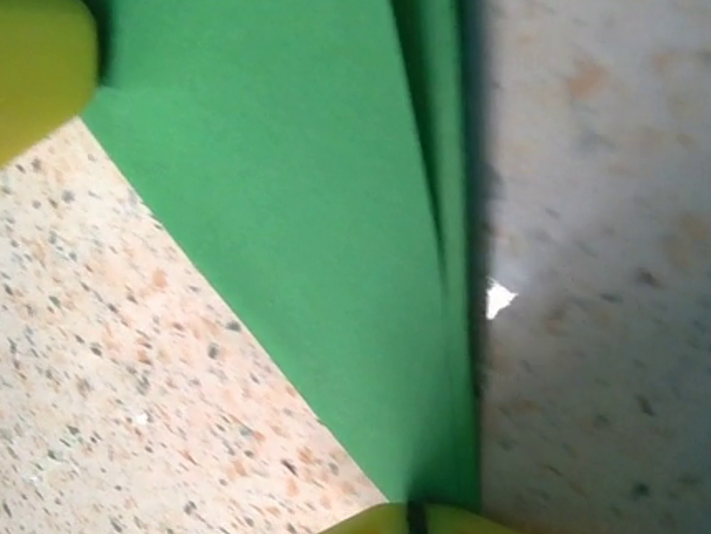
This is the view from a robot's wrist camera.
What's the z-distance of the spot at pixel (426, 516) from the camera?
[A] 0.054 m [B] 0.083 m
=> B
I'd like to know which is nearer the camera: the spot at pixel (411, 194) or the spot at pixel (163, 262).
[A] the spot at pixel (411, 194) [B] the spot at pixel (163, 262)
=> A
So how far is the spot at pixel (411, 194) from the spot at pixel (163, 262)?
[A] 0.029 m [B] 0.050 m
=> B
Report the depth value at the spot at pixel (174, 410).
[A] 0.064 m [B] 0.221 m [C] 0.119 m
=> C
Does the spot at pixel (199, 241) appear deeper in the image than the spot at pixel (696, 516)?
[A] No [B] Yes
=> B
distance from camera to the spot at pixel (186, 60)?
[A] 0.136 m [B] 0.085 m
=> B
